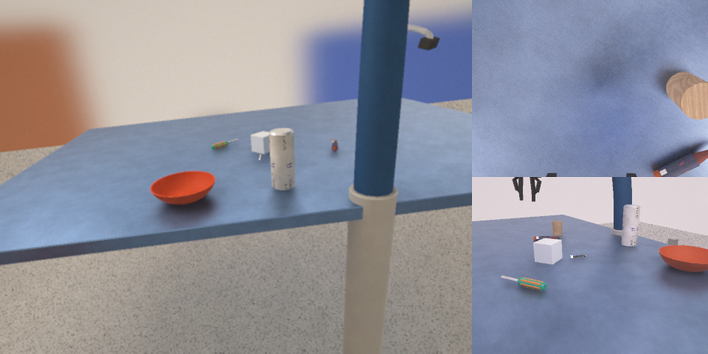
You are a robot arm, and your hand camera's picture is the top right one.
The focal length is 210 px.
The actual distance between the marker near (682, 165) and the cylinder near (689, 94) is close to 119mm.
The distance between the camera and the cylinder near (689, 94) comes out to 211mm.
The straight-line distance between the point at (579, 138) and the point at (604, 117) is 48mm.
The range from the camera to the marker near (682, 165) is 277mm.
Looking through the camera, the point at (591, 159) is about 301mm away.
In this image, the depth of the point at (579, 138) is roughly 293mm.
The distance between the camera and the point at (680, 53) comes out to 253mm.
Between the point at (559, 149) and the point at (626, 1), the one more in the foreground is the point at (626, 1).
